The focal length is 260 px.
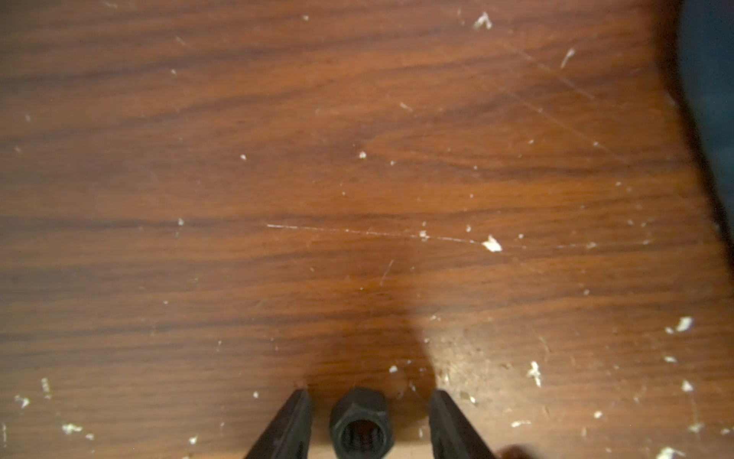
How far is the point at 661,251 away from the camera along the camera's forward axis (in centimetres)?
9.4

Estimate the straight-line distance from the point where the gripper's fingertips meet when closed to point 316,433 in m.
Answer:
0.023

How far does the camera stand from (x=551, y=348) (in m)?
0.096

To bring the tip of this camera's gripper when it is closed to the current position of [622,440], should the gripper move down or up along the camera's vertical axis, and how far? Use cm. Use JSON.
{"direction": "down", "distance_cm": 2.0}

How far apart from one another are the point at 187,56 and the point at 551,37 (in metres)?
0.116

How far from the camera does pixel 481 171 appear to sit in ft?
0.289

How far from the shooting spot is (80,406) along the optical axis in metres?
0.092

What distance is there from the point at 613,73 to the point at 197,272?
15.3cm

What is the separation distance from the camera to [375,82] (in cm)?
8.4

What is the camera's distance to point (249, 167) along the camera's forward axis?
85 mm

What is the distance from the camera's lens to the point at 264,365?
0.092 metres

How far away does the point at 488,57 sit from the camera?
8.4 cm

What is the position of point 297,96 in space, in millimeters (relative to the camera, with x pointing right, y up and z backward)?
(-23, 46, -83)

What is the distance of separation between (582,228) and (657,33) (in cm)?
6.2

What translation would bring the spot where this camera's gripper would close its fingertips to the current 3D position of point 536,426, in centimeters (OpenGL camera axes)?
(6.6, -1.3, -0.4)

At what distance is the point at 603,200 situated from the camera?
91 mm

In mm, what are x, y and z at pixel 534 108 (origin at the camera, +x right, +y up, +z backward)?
(56, 44, -86)

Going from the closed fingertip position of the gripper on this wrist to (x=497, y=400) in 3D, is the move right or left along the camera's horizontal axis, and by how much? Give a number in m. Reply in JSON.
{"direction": "right", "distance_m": 0.049}

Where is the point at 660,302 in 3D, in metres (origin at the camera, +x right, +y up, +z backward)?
(0.110, -0.018, -0.096)

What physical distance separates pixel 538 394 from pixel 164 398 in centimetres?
13.9

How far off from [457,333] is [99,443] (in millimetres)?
137

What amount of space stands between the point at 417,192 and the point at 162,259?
0.089 meters
